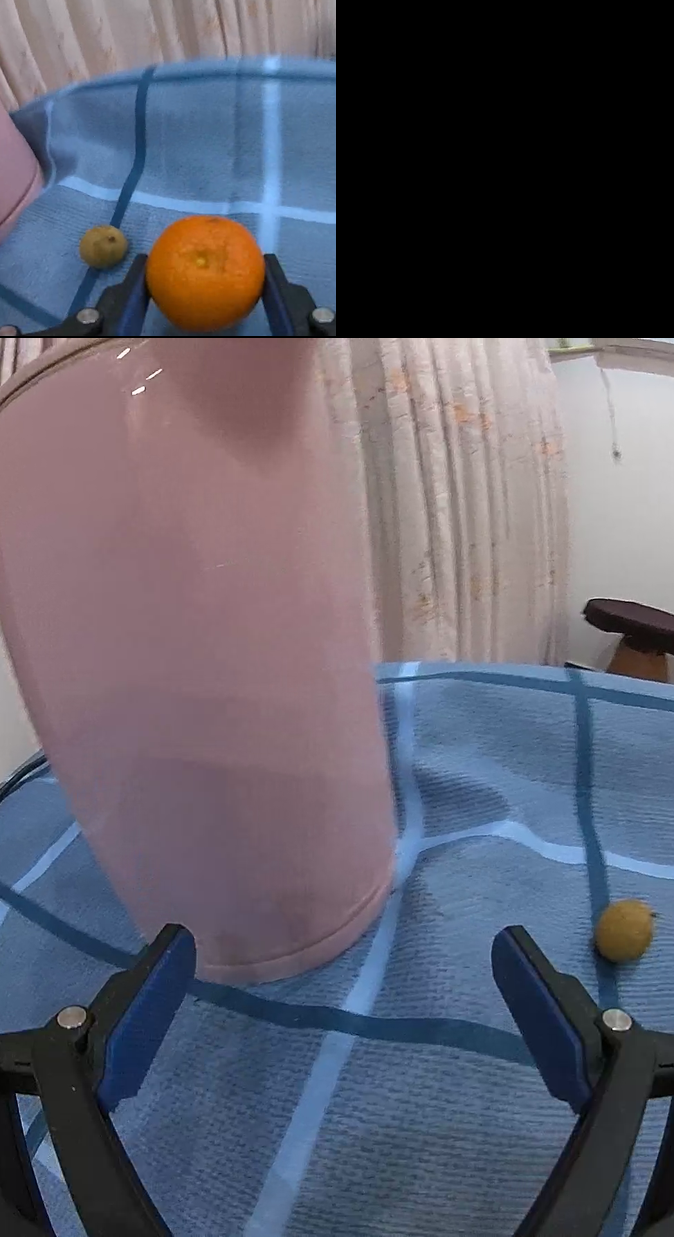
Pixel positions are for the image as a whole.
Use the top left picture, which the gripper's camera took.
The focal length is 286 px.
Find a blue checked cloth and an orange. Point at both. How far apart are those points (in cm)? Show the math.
Blue checked cloth: at (328, 160), depth ≈ 17.6 cm
Orange: at (205, 272), depth ≈ 9.2 cm
Offset in the image plane ≈ 9.5 cm
Depth offset = 17.6 - 9.2 = 8.4 cm
Distance = √(offset in the image plane² + depth offset²) = √(9.5² + 8.4²) = 12.7 cm
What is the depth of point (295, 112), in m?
0.183
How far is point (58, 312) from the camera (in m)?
0.144
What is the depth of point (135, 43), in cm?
97.7
